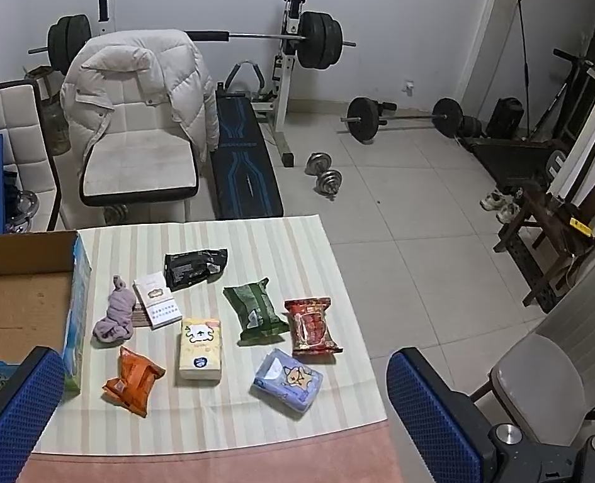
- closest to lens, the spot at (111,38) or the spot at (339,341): The spot at (339,341)
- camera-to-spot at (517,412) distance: 93cm
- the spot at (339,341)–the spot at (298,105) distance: 214cm
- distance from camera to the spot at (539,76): 267cm
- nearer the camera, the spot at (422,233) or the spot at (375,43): The spot at (422,233)
